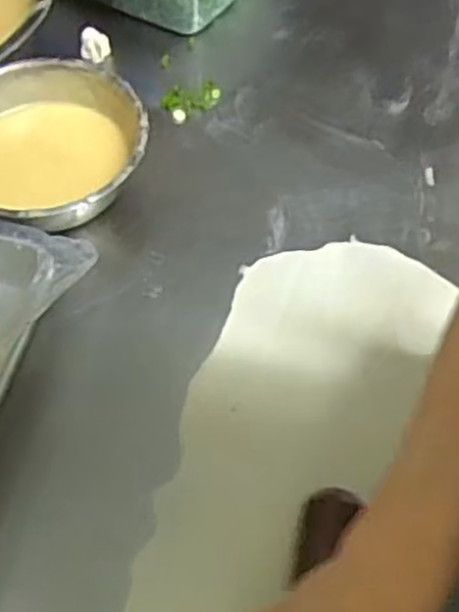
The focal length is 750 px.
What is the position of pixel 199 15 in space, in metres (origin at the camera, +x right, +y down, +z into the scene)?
(-0.030, -0.287, 0.736)

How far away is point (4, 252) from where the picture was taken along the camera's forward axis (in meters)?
0.56

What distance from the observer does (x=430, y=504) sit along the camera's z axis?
1.230 ft

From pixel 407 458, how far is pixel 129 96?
1.240 ft

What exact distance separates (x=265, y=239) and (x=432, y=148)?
0.18 meters

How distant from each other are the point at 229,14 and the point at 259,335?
0.38m

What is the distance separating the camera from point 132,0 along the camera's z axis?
73.3 centimetres

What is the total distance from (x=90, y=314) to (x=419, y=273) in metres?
0.26

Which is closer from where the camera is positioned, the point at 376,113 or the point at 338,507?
the point at 338,507

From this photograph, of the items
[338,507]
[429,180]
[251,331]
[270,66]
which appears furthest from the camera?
[270,66]

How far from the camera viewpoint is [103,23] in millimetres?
762

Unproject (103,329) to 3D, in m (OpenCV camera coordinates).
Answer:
(-0.097, 0.018, 0.571)

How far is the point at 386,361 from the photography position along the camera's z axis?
56.2 centimetres

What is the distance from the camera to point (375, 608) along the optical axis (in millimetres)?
367

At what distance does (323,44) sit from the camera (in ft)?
2.46

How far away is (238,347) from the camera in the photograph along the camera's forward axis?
55.2 centimetres

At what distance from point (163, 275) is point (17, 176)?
151 millimetres

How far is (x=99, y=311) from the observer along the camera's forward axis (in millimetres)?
567

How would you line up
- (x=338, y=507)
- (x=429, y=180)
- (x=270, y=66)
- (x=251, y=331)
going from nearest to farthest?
(x=338, y=507) < (x=251, y=331) < (x=429, y=180) < (x=270, y=66)

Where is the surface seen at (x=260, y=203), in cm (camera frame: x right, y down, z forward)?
(2.6, -8.8, 64.0)

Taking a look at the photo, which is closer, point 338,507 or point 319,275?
point 338,507

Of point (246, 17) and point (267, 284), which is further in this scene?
point (246, 17)

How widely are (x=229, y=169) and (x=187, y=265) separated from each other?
0.380ft
